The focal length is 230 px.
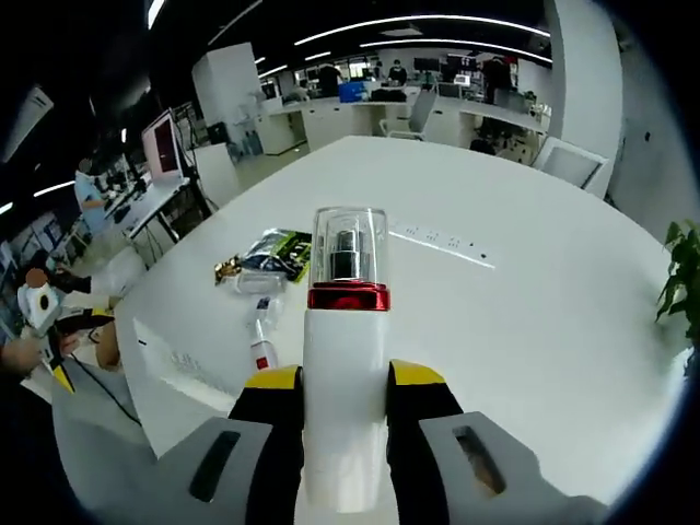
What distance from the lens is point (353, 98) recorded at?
214.2cm

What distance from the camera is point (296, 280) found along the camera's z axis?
0.380 meters

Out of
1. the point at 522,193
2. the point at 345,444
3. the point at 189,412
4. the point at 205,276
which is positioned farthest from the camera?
the point at 522,193

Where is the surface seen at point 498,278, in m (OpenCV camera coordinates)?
(0.243, 0.024, 0.314)

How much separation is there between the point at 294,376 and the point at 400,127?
322.9cm

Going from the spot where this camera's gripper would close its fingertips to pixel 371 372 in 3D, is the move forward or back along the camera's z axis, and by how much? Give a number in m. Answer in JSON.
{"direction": "back", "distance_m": 0.040}

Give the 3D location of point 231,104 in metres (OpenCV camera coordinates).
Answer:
(-2.163, -2.986, 3.191)

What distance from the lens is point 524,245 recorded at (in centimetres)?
35.2

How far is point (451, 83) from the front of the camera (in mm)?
2622

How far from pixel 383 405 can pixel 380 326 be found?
36 mm

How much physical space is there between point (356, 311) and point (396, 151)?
0.797 m

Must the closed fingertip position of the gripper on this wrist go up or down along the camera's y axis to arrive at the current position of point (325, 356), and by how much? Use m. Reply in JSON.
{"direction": "up", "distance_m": 0.017}

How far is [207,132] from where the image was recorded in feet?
11.918

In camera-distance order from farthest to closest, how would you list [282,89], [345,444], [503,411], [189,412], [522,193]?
[282,89] → [522,193] → [189,412] → [503,411] → [345,444]

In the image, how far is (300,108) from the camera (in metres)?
2.582

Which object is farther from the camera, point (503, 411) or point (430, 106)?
point (430, 106)

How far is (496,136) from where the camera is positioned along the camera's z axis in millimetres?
2288

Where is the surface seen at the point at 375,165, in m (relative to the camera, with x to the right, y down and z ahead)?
(0.091, -0.305, 0.675)

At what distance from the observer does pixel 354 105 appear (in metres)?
2.130

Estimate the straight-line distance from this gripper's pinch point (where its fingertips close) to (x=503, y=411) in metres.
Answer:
0.215

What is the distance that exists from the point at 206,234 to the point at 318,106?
2.620m

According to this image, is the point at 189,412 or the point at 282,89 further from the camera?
the point at 282,89

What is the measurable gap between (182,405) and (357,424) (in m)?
0.329

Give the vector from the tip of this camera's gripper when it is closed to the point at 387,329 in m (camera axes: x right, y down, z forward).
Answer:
(0.007, -0.026, -0.030)

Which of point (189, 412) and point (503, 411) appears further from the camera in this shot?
point (189, 412)

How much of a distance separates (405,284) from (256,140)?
4.260 metres

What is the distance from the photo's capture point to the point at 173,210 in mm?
1943
